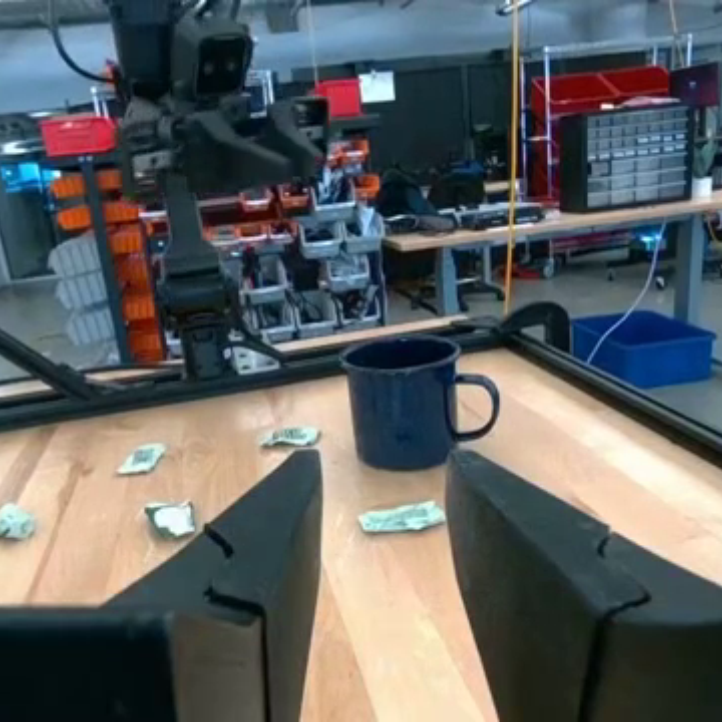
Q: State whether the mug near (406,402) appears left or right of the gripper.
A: right
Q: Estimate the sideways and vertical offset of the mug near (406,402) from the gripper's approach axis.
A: right: 5.7 cm, down: 14.8 cm
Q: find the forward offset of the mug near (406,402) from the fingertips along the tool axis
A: around 36.5 cm
